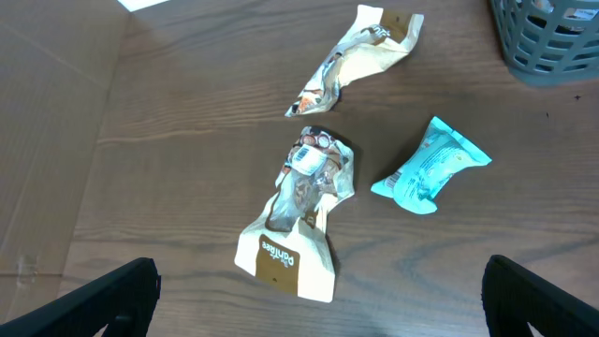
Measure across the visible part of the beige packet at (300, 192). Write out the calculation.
True size ≈ 22.3 cm
Endpoints: (281, 289), (314, 127)
Size in the image = √((314 − 281)² + (289 − 127)²) = 165 px
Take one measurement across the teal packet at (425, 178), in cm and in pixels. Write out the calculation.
True size ≈ 11.4 cm
Endpoints: (401, 206), (463, 137)
Size in the image = √((463 − 401)² + (206 − 137)²) = 93 px
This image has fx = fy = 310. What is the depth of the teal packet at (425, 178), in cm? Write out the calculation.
Depth = focal length × true size ÷ size in the image = 310 × 11.4 ÷ 93 = 38.0 cm
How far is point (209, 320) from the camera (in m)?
0.426
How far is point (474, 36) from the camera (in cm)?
42.5
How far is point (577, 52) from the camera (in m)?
0.303
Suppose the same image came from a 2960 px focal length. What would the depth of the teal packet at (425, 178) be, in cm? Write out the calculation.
Depth = focal length × true size ÷ size in the image = 2960 × 11.4 ÷ 93 = 362.8 cm
